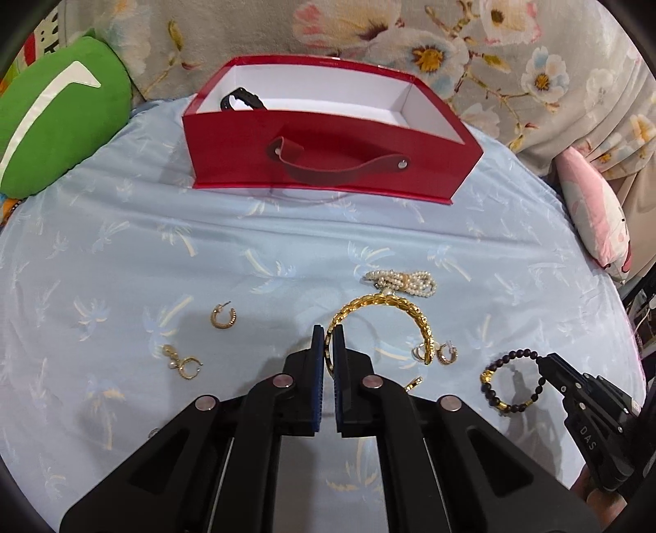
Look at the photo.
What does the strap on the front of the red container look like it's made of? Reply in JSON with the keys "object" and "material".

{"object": "strap on the red container", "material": "leather or imitation leather"}

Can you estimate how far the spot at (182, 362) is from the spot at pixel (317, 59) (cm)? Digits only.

45.2

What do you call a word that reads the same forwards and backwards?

A palindrome

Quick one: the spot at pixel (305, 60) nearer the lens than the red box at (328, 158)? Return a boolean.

false

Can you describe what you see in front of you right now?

I see a light blue patterned sheet with gold-coloured jewellery and a beaded bracelet spread on it, and an open red box with a white interior behind them. My black gripper is reaching in from the bottom, holding or touching a gold bangle. There is a green cushion on the left, a pink and white one on the right, and floral fabric at the back.

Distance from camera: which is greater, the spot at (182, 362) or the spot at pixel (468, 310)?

spot at pixel (468, 310)

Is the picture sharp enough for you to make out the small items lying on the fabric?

Yes, the small items are reasonably sharp and the scene is lit well enough to make them out.

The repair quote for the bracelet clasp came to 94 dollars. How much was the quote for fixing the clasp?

The quote for fixing the clasp was 94 dollars.

